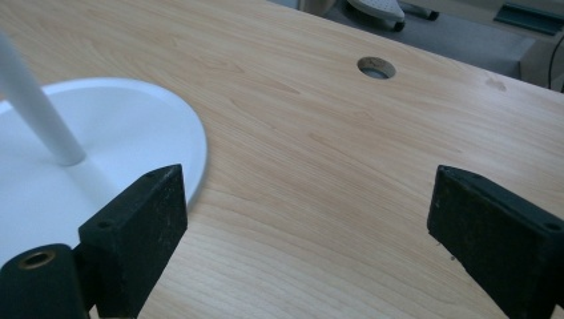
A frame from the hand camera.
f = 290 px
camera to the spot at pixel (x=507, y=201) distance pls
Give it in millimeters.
71 millimeters
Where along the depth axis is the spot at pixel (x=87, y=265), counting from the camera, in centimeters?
6.1 centimeters
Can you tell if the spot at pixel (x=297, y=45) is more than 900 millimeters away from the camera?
no
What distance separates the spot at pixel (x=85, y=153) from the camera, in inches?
9.2 inches
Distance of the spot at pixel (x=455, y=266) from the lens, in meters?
0.211 meters
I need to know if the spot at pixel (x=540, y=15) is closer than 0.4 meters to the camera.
no
